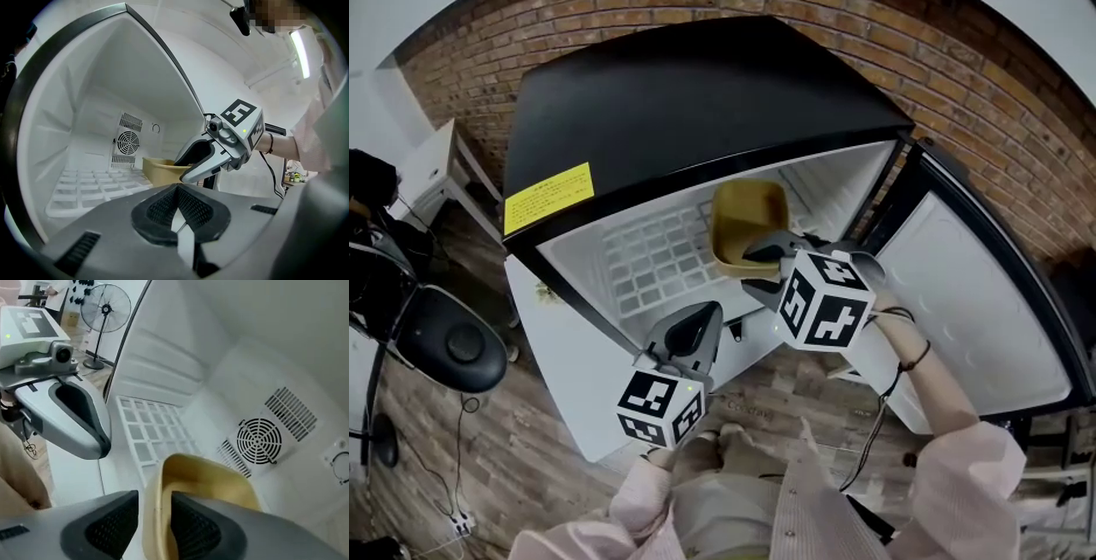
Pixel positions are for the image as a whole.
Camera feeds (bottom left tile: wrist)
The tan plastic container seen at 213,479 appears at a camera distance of six inches.
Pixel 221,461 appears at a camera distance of eleven inches.
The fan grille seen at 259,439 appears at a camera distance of eight inches.
